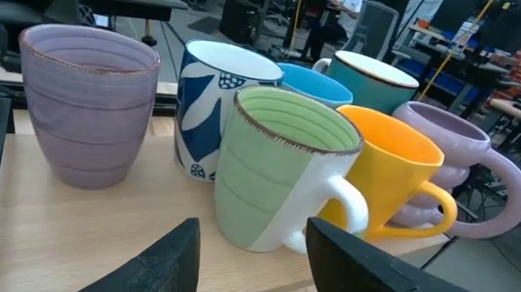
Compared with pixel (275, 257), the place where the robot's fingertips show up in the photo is higher.
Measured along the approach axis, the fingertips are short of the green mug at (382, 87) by 9 in.
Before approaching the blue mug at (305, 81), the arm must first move 3 in to the right and 1 in up.
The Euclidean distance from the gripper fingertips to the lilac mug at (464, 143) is 10 in.
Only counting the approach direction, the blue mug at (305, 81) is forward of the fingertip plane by 10 in.
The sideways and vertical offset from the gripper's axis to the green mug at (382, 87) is 6 in to the right and 1 in up.
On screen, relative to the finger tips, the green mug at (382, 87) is higher.
